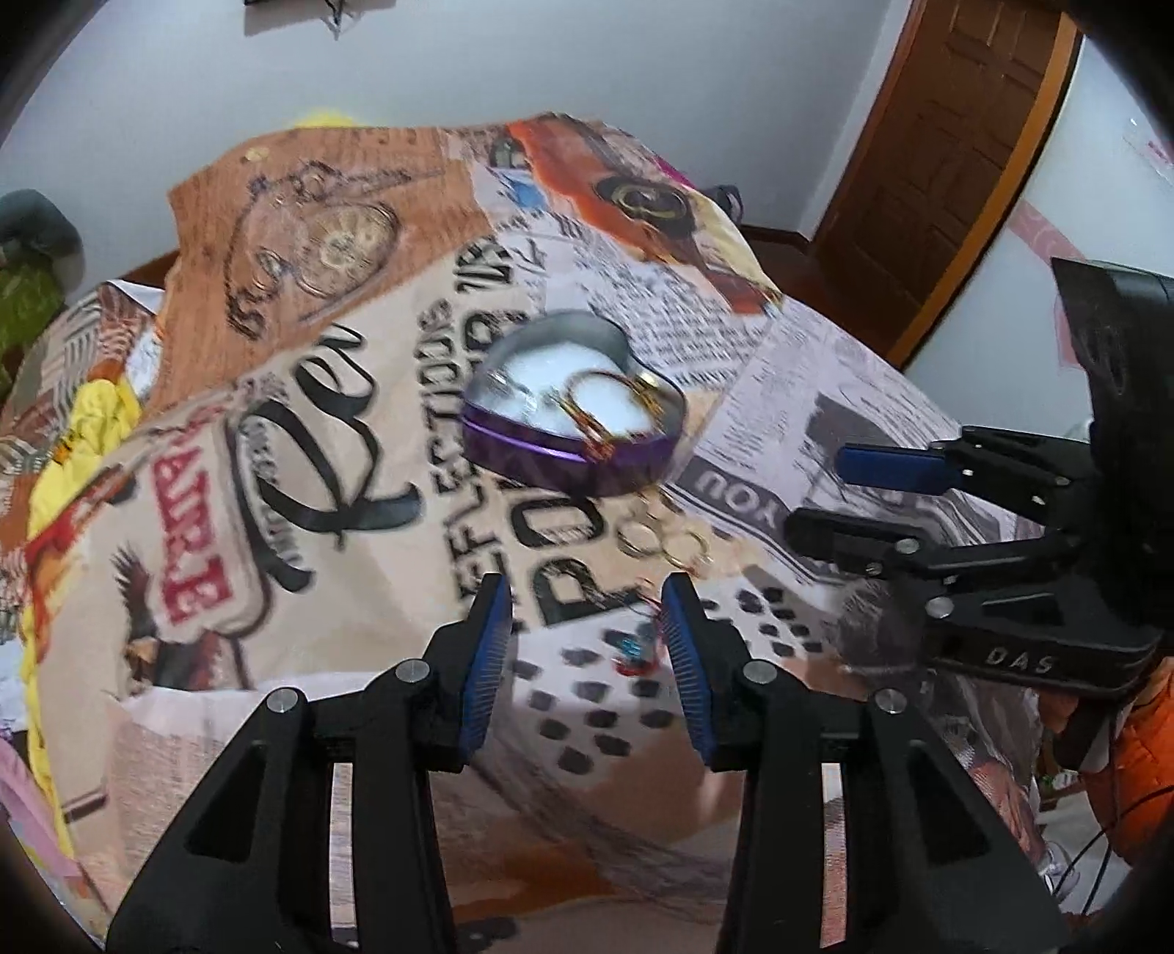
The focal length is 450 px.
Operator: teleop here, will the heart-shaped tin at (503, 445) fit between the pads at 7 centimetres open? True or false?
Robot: False
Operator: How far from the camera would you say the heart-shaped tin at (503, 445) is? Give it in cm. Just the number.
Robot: 18.6
